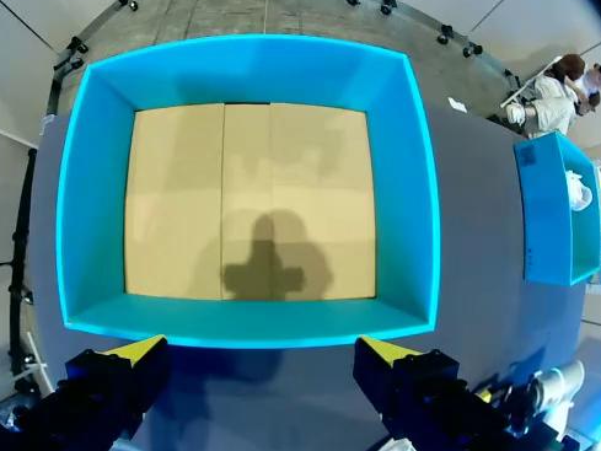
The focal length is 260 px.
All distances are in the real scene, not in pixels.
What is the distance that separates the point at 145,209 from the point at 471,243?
1.737 ft

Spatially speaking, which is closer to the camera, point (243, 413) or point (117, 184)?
point (117, 184)

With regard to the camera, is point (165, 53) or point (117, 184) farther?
point (117, 184)

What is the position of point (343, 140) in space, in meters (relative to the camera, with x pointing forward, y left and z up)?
(0.362, -0.065, 0.123)

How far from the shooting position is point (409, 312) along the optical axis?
0.260 metres

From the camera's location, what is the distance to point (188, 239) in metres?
0.322

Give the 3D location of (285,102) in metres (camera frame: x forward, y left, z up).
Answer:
(0.352, 0.017, 0.180)

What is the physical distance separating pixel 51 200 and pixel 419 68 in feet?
6.143

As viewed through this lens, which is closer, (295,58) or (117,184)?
(295,58)

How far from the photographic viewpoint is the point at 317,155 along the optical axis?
355 millimetres

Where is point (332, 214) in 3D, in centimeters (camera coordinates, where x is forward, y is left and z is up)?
(35.4, -4.4, 1.5)

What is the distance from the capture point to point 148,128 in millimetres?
320

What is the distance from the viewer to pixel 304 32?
4.032 ft

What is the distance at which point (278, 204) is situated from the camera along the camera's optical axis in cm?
34.3

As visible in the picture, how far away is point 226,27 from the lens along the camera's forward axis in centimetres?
116.1

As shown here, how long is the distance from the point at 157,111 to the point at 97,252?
0.226 meters

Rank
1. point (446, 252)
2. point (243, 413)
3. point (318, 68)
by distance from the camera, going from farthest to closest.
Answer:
1. point (446, 252)
2. point (243, 413)
3. point (318, 68)

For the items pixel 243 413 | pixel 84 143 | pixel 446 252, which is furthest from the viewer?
pixel 446 252

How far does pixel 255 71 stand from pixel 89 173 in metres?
0.232

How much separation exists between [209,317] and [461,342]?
1.435 ft

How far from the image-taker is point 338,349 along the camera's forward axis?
34.5cm

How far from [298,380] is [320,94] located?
16.06 inches

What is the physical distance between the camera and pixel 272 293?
0.335 m
